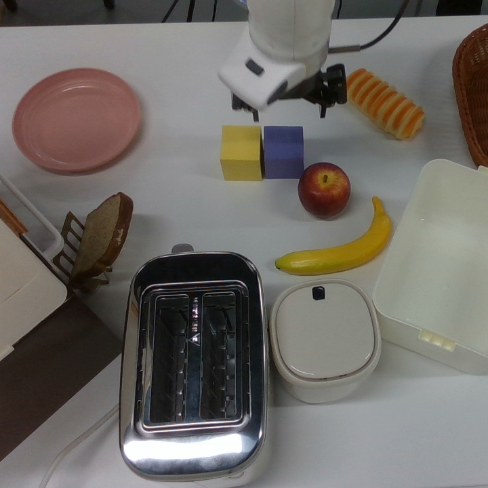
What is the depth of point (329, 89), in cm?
80.3
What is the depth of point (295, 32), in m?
0.579
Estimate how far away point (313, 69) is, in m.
0.663
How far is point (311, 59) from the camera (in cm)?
64.0
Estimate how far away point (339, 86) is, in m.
0.762
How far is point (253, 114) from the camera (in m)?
0.814
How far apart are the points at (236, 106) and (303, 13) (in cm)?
25.0
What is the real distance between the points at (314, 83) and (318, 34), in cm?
10.8
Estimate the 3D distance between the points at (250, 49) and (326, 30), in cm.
8.3
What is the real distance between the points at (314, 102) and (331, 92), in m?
0.032
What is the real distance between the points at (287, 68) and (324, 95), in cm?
17.6
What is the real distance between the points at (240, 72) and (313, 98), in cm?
15.6
